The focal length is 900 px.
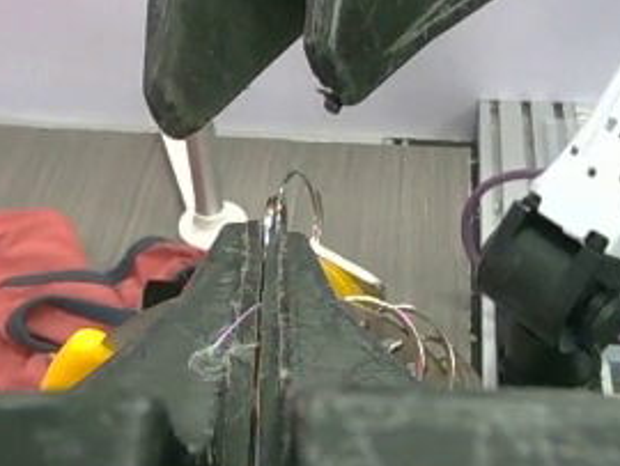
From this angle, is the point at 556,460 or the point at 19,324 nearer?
the point at 556,460

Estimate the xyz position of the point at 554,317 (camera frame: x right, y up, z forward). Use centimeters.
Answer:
(14.3, -4.9, 54.1)

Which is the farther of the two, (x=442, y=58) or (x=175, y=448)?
(x=442, y=58)

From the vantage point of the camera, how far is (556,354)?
0.588 m

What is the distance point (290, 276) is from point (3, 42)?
2.764ft

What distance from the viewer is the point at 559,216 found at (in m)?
0.543

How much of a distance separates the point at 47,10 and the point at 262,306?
2.658 ft

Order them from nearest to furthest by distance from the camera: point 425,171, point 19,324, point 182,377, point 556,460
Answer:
point 556,460
point 182,377
point 19,324
point 425,171

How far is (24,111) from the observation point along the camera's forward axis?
938mm

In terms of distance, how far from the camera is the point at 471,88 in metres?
0.869

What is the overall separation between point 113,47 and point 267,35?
70.9 cm

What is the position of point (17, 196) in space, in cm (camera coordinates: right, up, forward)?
(-26.7, 3.4, 80.7)

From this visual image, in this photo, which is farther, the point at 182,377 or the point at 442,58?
the point at 442,58

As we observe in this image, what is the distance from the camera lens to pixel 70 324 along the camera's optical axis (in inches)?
25.44

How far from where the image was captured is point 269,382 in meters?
0.086

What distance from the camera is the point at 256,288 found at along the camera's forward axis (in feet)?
0.375

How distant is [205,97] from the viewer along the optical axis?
0.176 meters

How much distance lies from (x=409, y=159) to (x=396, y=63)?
26.16 inches

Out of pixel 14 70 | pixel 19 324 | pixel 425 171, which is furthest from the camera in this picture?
pixel 14 70

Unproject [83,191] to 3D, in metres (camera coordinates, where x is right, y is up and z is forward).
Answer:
(-0.205, 0.038, 0.805)

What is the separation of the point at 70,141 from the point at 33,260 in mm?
193

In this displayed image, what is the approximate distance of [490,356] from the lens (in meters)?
0.660

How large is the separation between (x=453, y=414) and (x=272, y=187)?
769mm
